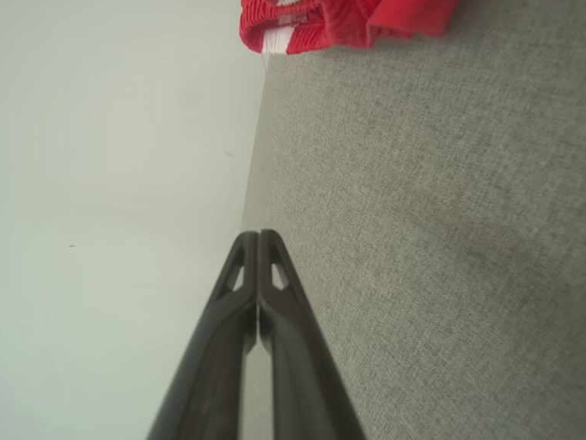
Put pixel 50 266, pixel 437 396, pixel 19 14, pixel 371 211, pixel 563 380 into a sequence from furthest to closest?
1. pixel 50 266
2. pixel 19 14
3. pixel 371 211
4. pixel 437 396
5. pixel 563 380

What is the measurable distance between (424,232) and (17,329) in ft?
2.188

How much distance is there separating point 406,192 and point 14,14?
0.454 meters

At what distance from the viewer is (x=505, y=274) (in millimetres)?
120

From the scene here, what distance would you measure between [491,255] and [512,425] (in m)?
0.050

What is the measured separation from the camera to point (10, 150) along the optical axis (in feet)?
1.432

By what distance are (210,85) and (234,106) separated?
0.042m

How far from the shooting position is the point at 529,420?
0.362ft

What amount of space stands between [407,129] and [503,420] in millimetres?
112

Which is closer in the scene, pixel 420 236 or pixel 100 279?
pixel 420 236

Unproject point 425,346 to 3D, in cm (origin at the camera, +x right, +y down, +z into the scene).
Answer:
(5.0, 4.8, 14.7)

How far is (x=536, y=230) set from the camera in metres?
0.113

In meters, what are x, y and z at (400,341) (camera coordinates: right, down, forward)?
(0.044, 0.050, 0.160)

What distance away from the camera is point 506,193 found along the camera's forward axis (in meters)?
0.122

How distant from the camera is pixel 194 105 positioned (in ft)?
1.601

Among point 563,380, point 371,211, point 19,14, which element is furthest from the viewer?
point 19,14

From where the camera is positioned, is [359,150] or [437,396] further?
[359,150]

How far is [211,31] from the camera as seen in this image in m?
0.444

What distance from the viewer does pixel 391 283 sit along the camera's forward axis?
16.9cm

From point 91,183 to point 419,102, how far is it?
468 mm

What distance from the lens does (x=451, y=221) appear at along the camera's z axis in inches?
5.56

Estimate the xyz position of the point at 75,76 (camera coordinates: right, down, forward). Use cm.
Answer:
(-25.9, -17.0, 42.2)

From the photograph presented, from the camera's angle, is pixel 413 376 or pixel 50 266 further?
pixel 50 266
